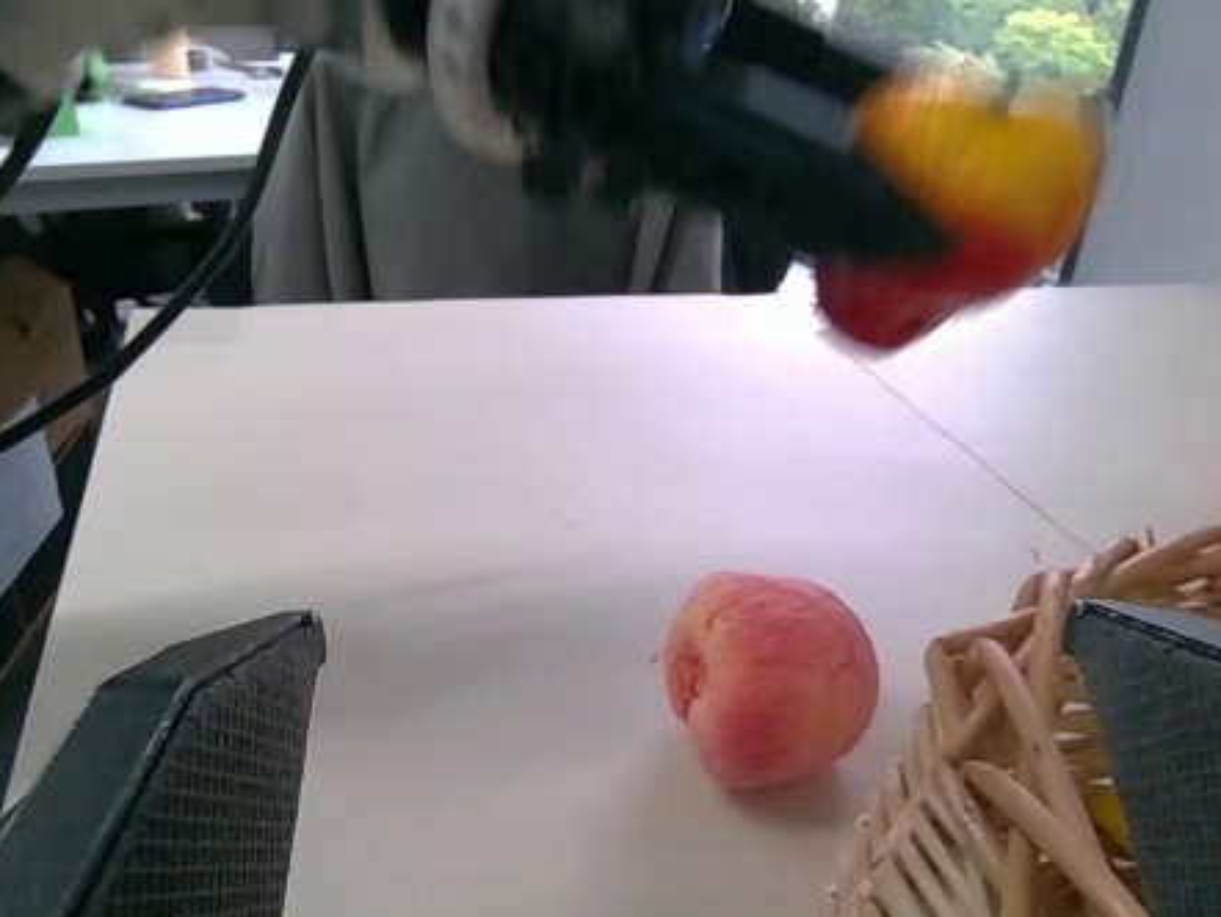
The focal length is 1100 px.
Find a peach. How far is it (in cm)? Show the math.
Location: (774, 675)
Opposite edges: (664, 682), (879, 682)
Span in the image = 879 − 664 = 215 px
Real span ≈ 5.9 cm
Distance from the camera = focal length × real span ÷ span in the image = 1100 × 5.9 ÷ 215 = 30.2 cm
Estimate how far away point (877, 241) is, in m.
0.20
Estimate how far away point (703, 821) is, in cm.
29.2
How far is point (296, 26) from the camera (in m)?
0.24
